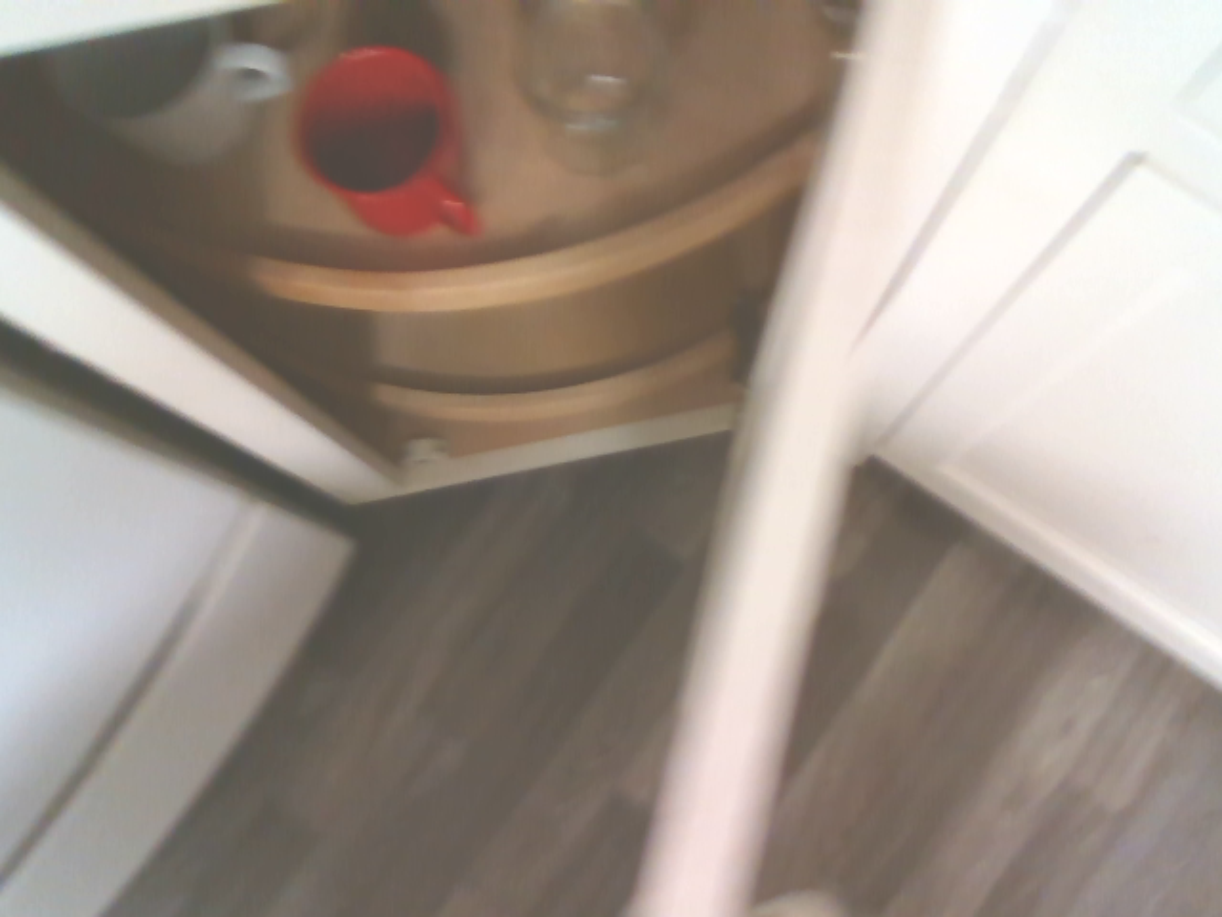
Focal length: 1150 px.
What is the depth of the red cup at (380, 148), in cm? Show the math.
True span ≈ 10.4 cm
Edges: (359, 48), (398, 233)
Span in pixels = √((398 − 359)² + (233 − 48)²) = 189 px
Distance from the camera = focal length × true span ÷ span in pixels = 1150 × 10.4 ÷ 189 = 63.3 cm
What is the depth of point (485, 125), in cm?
71.5
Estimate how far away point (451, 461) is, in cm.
103.8
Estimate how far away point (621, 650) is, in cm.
108.6
